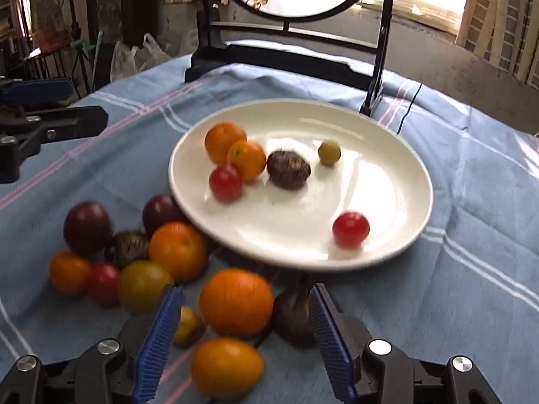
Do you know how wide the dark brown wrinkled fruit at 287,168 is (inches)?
roughly 1.6 inches
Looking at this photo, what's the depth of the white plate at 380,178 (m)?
roughly 0.288 metres
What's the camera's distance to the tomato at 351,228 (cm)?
roughly 21.4 centimetres
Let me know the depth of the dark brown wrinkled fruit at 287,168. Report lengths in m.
roughly 0.267 metres
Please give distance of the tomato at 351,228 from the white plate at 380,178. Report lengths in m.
roughly 0.108 metres
